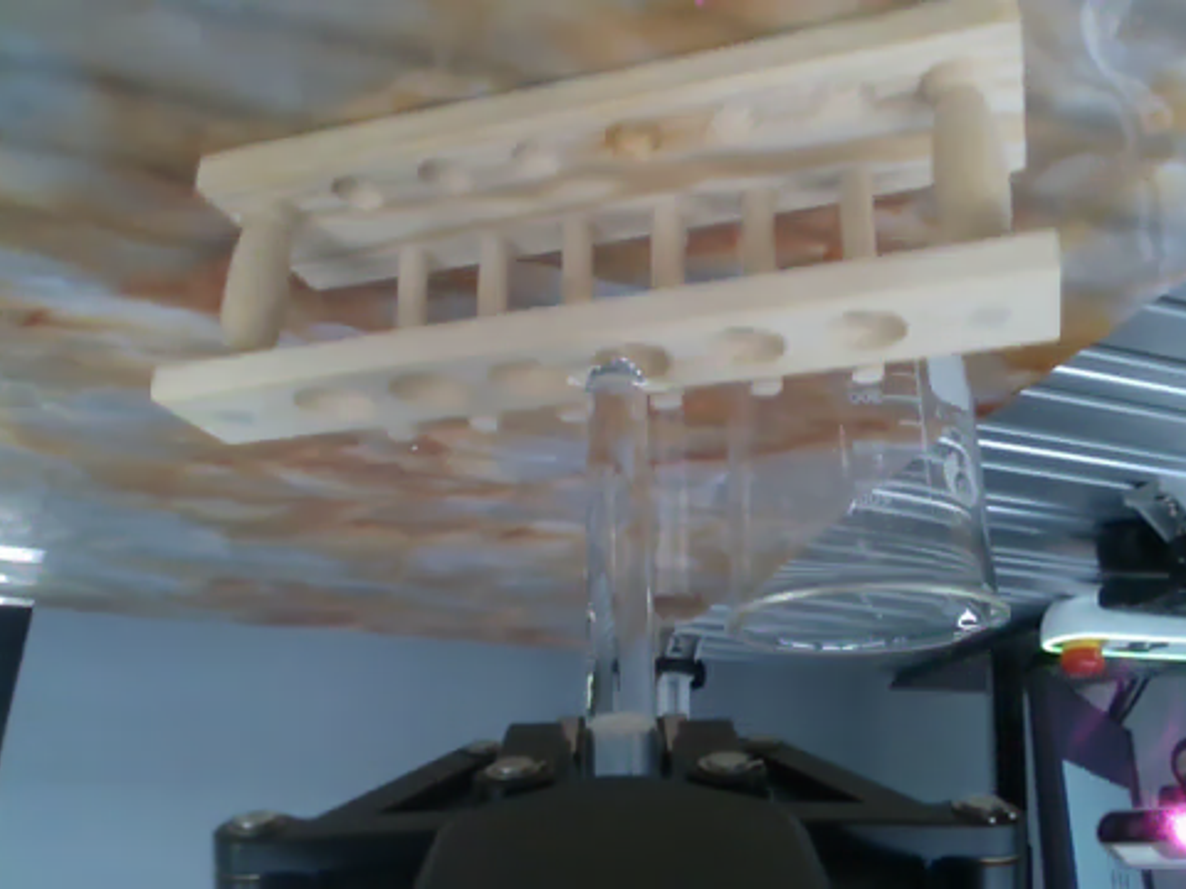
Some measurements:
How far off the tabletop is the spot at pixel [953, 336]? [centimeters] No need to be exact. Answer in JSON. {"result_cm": 8}
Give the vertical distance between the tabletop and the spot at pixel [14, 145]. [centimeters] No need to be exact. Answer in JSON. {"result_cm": 0}
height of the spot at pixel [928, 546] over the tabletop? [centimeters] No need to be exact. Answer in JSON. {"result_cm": 11}
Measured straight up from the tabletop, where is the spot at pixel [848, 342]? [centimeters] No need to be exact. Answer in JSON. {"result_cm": 8}
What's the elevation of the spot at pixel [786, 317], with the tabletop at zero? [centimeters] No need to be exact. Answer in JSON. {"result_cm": 8}
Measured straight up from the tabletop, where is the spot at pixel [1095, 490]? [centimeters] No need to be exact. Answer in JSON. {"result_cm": 0}
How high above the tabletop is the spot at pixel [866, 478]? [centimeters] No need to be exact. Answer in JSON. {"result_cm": 8}
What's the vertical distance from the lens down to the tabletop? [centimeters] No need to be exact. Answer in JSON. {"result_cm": 21}
